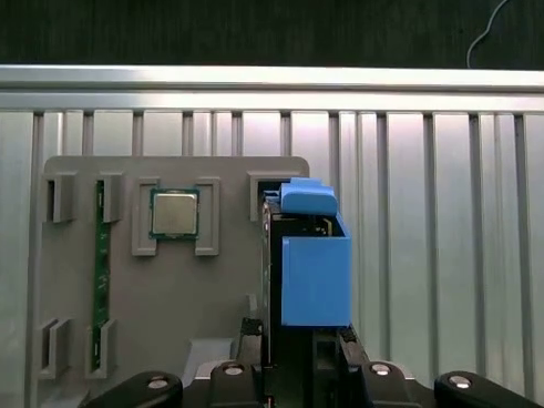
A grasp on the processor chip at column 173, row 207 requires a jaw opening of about 3.5 cm.
